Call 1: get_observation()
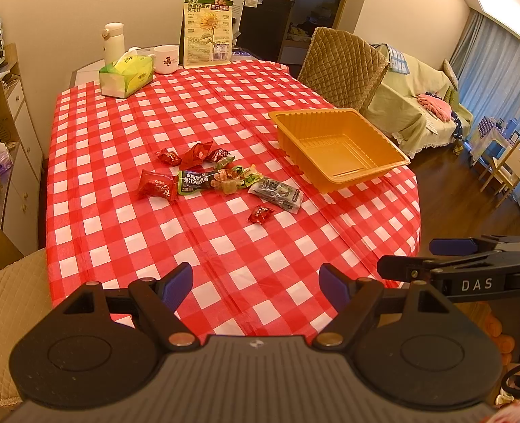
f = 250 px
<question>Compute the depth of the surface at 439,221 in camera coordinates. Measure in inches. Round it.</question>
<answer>69 inches</answer>
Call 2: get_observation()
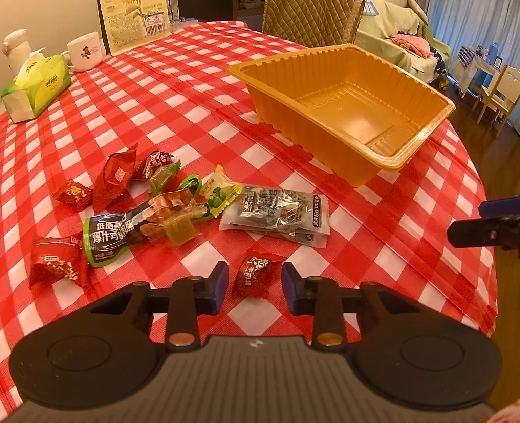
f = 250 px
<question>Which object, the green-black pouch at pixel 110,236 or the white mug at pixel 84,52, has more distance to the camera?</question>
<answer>The white mug</answer>
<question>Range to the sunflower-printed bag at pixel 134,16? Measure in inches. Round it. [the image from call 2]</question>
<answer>18 inches</answer>
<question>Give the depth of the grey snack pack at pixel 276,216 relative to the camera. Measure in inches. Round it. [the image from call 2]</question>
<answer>8 inches</answer>
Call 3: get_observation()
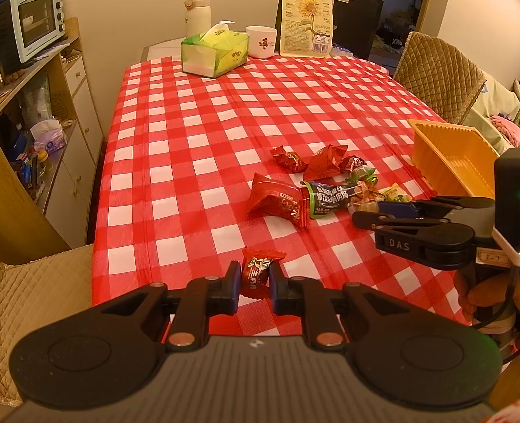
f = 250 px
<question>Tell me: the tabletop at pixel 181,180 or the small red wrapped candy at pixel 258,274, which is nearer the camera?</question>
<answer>The small red wrapped candy</answer>
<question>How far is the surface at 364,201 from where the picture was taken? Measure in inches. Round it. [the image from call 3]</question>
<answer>11 inches</answer>
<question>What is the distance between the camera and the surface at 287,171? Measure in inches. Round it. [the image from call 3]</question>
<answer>12 inches</answer>
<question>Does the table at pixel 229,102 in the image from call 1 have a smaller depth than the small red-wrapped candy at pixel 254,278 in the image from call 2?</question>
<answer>No</answer>
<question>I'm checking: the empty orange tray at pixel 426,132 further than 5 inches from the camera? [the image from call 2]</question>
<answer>Yes</answer>
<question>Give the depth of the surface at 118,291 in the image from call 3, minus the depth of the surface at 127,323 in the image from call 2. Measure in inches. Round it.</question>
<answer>5 inches</answer>
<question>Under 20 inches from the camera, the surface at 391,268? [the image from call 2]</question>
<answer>Yes</answer>
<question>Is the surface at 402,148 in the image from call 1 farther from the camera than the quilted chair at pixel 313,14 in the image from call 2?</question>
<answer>Yes</answer>
